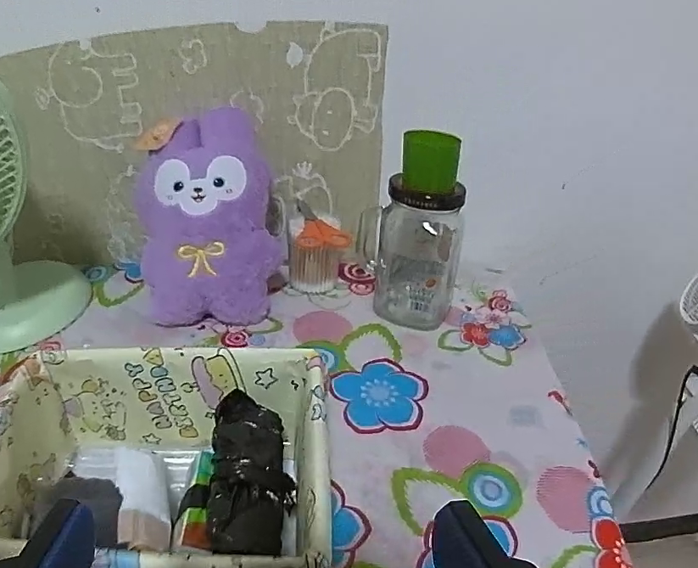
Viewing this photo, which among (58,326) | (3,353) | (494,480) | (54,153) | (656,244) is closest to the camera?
(494,480)

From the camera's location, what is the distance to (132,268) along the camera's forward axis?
1.982ft

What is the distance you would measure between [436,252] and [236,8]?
1.055ft

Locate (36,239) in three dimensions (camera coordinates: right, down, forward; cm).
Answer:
(-39.8, -7.1, 59.1)

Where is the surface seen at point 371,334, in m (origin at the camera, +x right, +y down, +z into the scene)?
(0.022, 0.049, 0.510)

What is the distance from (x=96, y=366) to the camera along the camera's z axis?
31.0 centimetres

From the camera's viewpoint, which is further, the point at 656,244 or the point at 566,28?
the point at 656,244

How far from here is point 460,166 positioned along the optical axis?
592mm

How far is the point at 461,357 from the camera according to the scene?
490 mm

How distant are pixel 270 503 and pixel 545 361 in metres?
0.34

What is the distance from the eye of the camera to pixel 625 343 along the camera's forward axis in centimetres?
73.2

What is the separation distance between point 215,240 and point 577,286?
0.48m

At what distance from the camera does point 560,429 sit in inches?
16.33

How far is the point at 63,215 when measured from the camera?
579mm

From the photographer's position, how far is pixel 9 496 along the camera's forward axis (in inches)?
9.44

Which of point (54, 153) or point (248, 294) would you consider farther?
point (54, 153)

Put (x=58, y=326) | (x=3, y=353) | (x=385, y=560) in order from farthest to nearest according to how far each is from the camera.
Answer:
1. (x=58, y=326)
2. (x=3, y=353)
3. (x=385, y=560)

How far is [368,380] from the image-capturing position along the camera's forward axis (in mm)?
451

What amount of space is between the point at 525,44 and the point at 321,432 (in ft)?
1.58

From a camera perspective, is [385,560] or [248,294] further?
[248,294]

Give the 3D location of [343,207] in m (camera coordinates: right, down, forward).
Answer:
(-0.005, -0.089, 0.609)

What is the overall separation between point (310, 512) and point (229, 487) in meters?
0.07

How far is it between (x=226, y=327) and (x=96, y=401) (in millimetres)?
195
